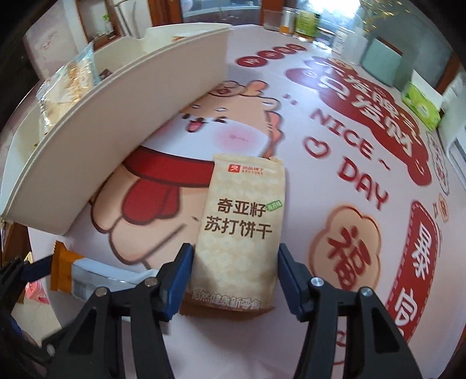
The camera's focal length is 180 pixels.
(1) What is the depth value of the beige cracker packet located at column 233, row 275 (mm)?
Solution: 105 mm
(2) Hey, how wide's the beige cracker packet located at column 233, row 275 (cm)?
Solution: 5 cm
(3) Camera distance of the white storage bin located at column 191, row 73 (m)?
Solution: 0.15 m
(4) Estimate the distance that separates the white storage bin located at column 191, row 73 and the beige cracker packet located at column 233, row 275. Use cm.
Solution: 19 cm
